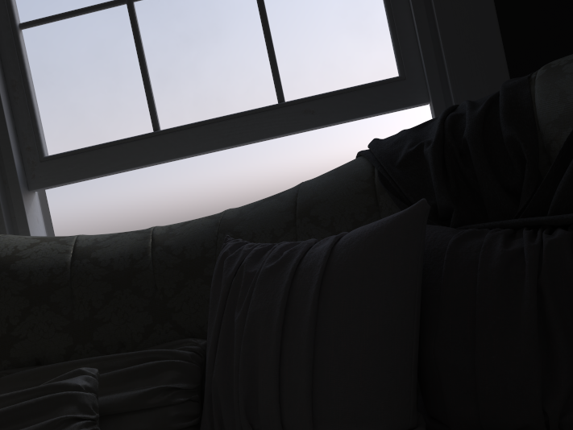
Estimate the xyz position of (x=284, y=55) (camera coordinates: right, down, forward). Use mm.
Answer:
(-5, -522, 2345)

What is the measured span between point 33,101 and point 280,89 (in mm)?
838

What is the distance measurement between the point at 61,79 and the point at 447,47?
128 cm

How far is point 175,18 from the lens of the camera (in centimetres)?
239

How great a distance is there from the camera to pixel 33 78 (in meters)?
2.46

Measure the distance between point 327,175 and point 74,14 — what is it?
117cm

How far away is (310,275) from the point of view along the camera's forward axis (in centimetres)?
134

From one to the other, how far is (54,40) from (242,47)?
2.11 ft

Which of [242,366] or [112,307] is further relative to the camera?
[112,307]

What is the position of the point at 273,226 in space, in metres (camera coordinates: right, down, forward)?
(-0.03, 0.03, 1.74)

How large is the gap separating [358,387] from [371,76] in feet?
4.32

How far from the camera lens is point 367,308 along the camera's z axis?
1.27 m

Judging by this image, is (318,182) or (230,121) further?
(230,121)

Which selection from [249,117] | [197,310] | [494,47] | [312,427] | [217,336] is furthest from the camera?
[249,117]

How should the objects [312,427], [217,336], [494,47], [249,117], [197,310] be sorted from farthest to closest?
[249,117]
[494,47]
[197,310]
[217,336]
[312,427]

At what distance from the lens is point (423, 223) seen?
133cm

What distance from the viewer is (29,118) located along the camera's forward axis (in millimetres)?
2437

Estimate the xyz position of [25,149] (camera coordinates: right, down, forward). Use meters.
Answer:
(-0.87, -0.22, 2.44)

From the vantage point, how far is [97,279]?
177 centimetres

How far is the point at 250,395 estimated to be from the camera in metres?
1.34

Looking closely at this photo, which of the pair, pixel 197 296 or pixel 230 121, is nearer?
pixel 197 296

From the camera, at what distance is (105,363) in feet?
5.28

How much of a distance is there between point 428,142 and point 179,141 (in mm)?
1008
